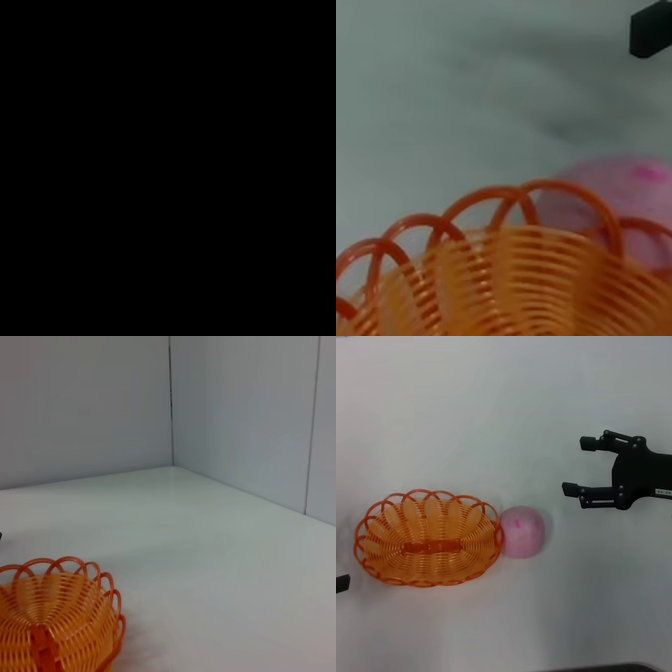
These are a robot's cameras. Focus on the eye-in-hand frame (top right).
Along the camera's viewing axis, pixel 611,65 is twenty-three inches out.
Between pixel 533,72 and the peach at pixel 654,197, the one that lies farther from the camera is pixel 533,72.
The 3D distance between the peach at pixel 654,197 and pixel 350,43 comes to nine inches.
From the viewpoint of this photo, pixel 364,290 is eleven inches away.
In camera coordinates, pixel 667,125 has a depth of twenty-one inches.
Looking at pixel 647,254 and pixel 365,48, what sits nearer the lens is pixel 647,254.
